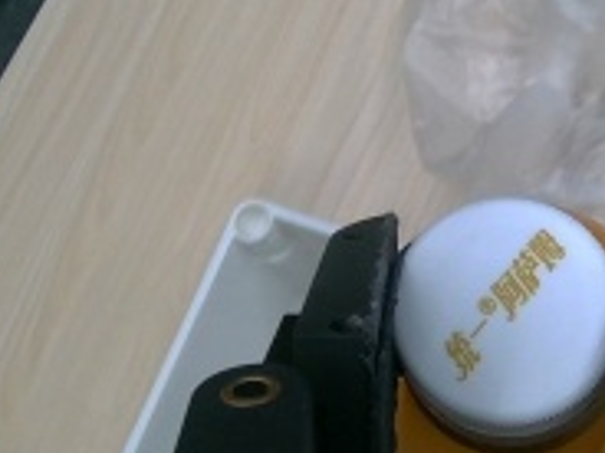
I want to know how far point (x=277, y=441) is from the camera.
A. 6.4 cm
B. 4.0 cm
A.
Does point (x=172, y=83) or point (x=429, y=96) sit farther from the camera?
A. point (x=429, y=96)
B. point (x=172, y=83)
B.
Tell which is farther away: point (x=100, y=444) or point (x=149, y=41).
A. point (x=149, y=41)
B. point (x=100, y=444)
A.
Which is closer: point (x=110, y=280), point (x=327, y=310)?
A. point (x=110, y=280)
B. point (x=327, y=310)
B.
